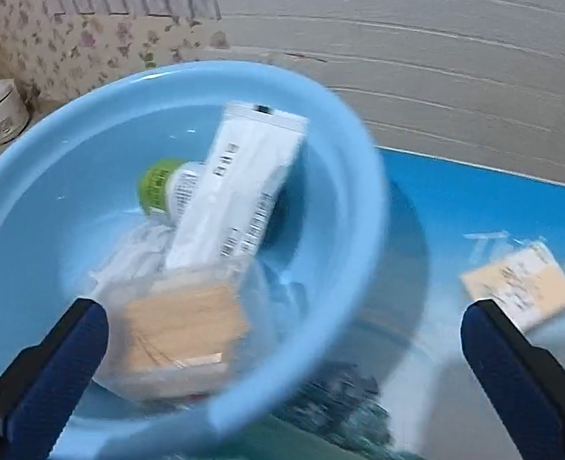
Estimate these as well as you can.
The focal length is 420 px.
Prompt: Figure out whether the point at [211, 306] or the light blue basin at [352, 202] is nearer the camera.
Response: The light blue basin at [352, 202].

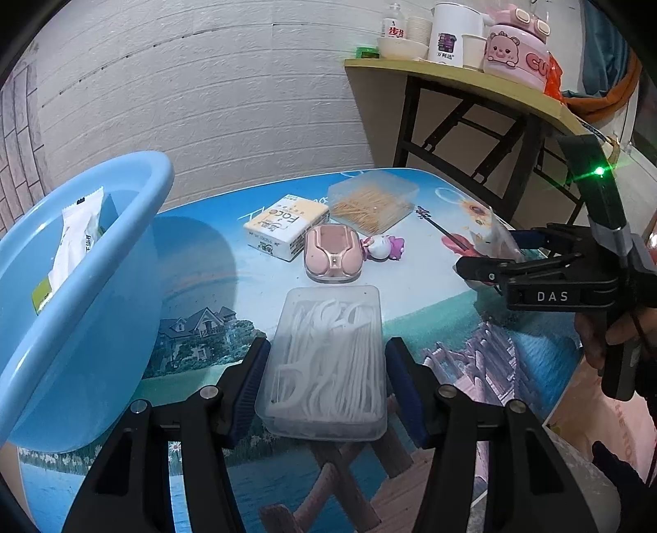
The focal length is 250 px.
Prompt: Figure out whether the yellow tissue pack at [287, 225] or the point at [145, 181] is nearer the camera.
Response: The point at [145, 181].

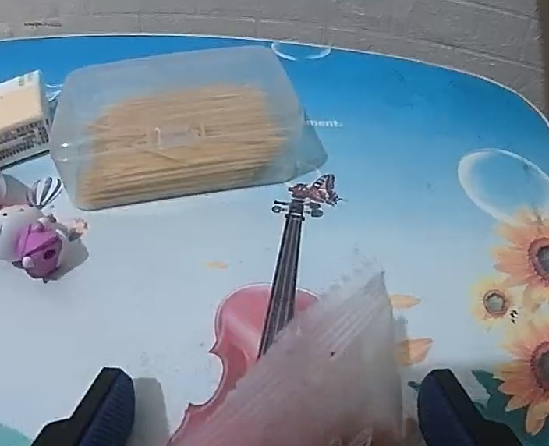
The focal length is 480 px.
Prompt: Figure out whether the point at [94, 265] or the picture-printed table at [430, 195] is nearer the camera.
Response: The point at [94, 265].

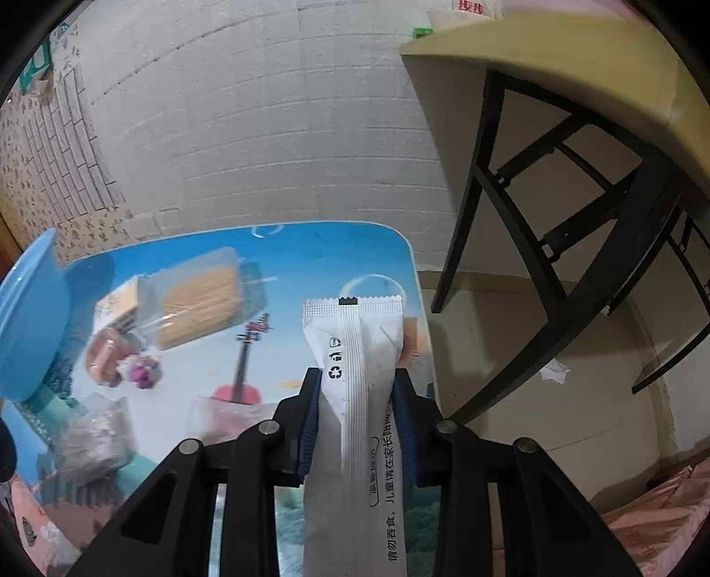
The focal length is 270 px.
Prompt: Figure out whether the point at [536, 207] or the white packet at [355, 356] is nearer the camera.
Response: The white packet at [355, 356].

